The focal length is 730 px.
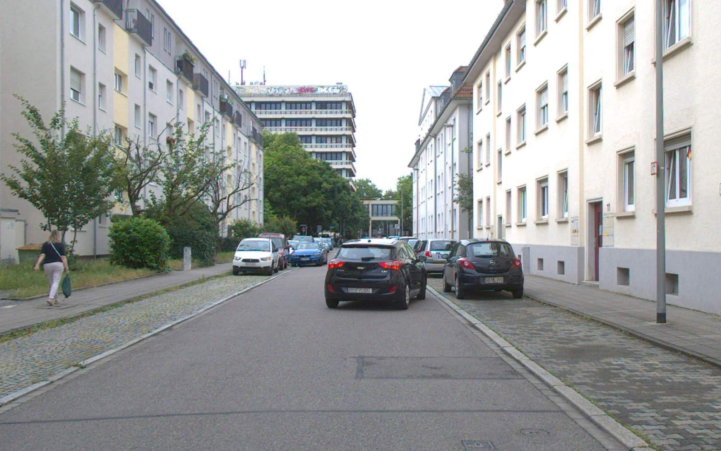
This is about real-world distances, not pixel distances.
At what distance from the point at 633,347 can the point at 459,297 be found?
849 centimetres

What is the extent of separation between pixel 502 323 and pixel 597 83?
32.0ft

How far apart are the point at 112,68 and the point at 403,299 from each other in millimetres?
28114

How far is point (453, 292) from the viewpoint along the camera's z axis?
20436 millimetres

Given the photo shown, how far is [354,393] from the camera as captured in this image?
7216 millimetres

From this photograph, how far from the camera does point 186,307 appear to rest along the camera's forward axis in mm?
16919

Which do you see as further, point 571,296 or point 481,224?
point 481,224

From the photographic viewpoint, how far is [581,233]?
69.0 feet

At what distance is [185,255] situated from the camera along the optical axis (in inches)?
1246

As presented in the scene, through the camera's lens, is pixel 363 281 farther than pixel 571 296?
No

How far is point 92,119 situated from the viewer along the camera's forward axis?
35.2m

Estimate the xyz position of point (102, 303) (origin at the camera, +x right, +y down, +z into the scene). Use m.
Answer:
(-5.99, 1.72, 17.10)

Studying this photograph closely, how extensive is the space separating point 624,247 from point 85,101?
26.4 m

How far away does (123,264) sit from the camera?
92.0 ft

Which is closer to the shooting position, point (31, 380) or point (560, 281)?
point (31, 380)

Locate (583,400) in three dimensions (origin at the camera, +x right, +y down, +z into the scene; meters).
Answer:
(2.08, 1.56, 6.76)

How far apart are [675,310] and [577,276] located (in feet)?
25.1

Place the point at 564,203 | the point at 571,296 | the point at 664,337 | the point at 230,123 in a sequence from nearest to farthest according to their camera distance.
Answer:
1. the point at 664,337
2. the point at 571,296
3. the point at 564,203
4. the point at 230,123

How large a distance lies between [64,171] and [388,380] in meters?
19.0

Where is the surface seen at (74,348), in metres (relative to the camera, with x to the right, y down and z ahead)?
(-4.23, 1.74, 10.94)

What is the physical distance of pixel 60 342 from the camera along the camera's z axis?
1143 centimetres

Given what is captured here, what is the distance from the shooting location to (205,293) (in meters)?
21.0

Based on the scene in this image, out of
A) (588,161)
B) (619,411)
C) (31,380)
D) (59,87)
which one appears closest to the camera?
(619,411)
